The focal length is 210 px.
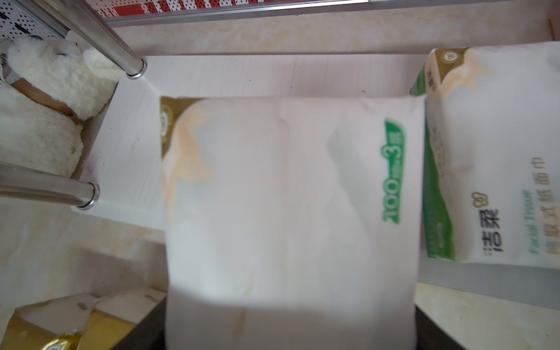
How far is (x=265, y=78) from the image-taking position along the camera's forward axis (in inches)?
9.25

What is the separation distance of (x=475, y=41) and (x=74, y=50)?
57.0 centimetres

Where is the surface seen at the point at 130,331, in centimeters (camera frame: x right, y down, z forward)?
(-4.5, 4.4, 6.3)

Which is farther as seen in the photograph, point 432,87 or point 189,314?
point 432,87

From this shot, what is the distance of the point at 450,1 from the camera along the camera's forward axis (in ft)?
1.038

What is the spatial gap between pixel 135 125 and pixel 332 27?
314 millimetres

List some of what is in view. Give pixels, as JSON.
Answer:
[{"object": "white pack", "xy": [290, 210]}]

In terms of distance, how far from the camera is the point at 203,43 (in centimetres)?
36.2

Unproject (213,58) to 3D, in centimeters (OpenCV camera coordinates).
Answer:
(-8.4, -13.6, 25.7)

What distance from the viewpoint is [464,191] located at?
0.122 meters

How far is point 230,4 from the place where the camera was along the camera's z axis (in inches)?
16.07

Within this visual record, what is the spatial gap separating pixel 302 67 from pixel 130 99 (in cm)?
22.2

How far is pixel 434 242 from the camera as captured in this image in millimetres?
145

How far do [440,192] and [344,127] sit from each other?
121 millimetres

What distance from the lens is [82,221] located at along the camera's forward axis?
30.8cm

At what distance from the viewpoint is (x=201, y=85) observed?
0.820 feet

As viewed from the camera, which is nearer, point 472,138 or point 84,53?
point 472,138

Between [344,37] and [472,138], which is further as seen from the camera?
[344,37]
